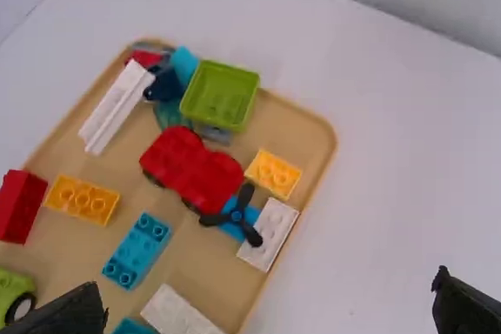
from the fingertips, is the red block at (14, 207) under 0.13 m away
Answer yes or no.
=> no
The wooden tray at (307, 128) - right of the hand or not? Answer yes or no.
=> yes
Is the gripper lined up with the white block at (269, 234) to within 0.049 m? Answer yes or no.
=> no
